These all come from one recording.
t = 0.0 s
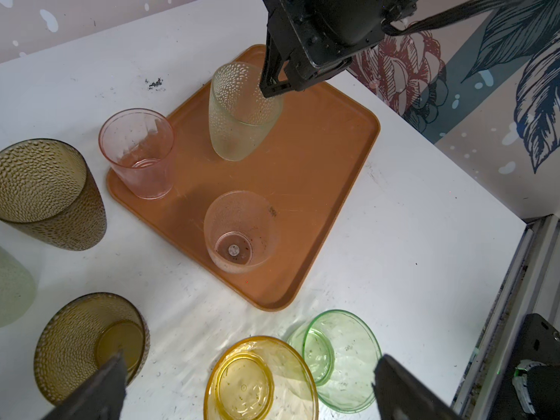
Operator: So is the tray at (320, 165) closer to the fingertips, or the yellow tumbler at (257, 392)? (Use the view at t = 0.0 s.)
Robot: the yellow tumbler
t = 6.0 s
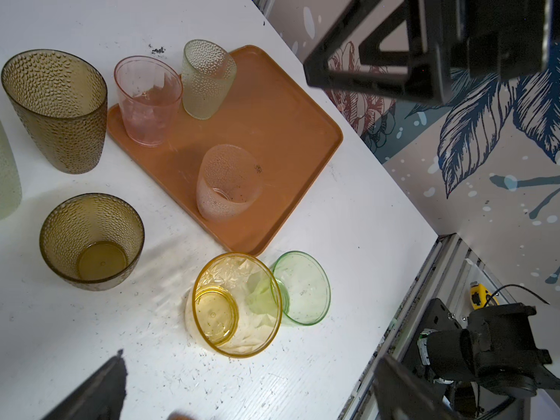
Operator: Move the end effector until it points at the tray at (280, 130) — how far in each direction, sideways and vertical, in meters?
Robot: 0.063 m right / 0.017 m up
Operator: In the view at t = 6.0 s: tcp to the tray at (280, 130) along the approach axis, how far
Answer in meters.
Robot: around 0.432 m
